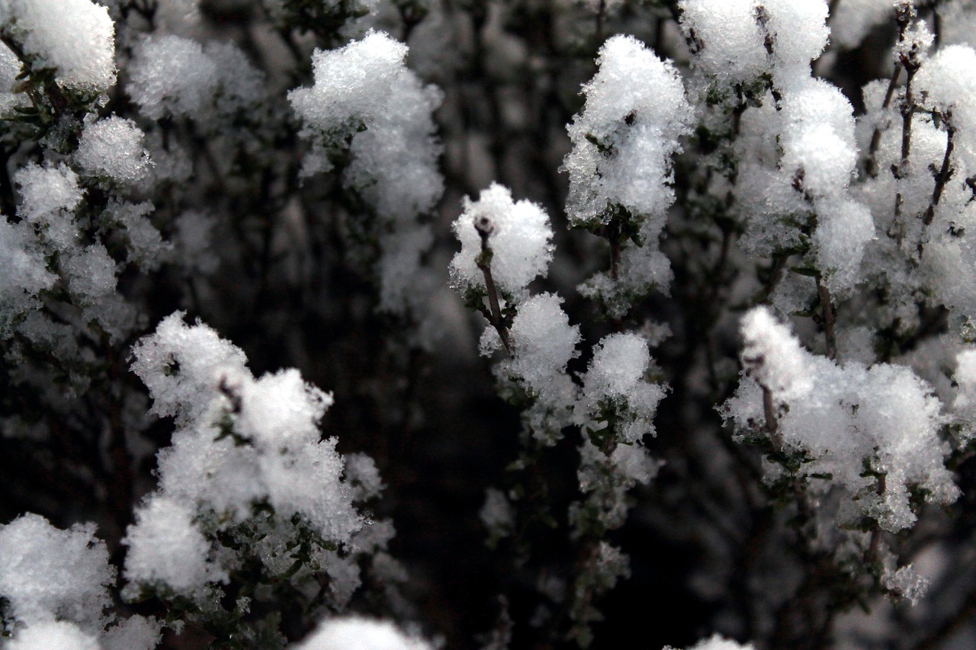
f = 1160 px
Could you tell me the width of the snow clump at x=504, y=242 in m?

0.017 meters.

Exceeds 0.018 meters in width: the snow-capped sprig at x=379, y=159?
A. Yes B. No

A.

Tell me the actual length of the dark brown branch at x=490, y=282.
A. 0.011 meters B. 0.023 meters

B.

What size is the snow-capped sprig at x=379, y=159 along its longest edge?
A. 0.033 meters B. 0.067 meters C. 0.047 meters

B.

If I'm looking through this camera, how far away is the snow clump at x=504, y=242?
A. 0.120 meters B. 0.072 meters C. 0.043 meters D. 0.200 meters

D.

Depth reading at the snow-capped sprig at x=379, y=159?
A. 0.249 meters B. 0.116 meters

A.

